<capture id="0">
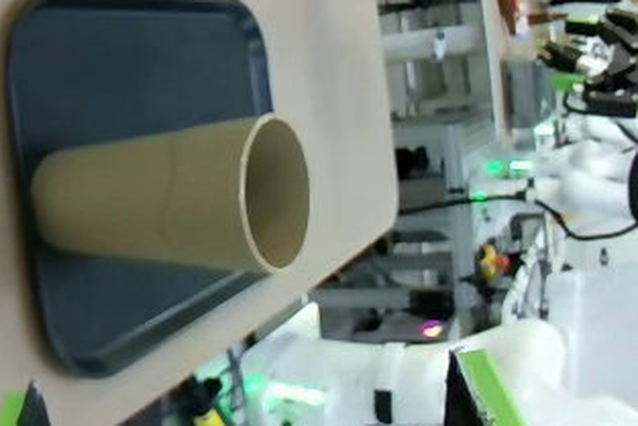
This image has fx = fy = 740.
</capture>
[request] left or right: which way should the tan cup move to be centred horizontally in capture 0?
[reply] right
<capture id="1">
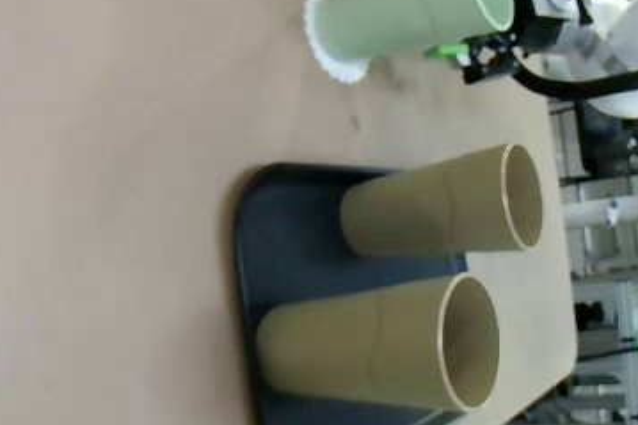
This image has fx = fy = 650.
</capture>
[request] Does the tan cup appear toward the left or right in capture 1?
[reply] right
